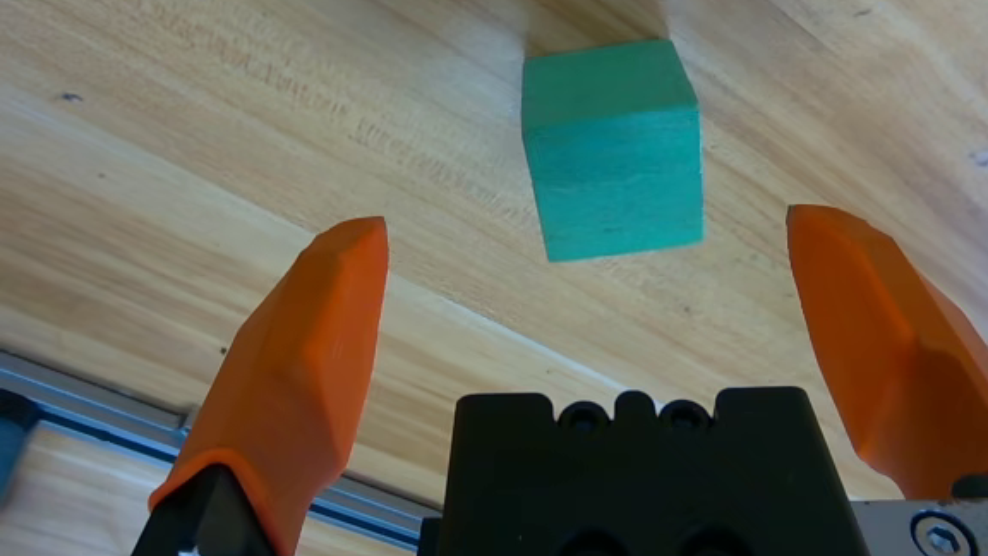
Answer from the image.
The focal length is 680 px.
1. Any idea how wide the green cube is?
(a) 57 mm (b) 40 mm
b
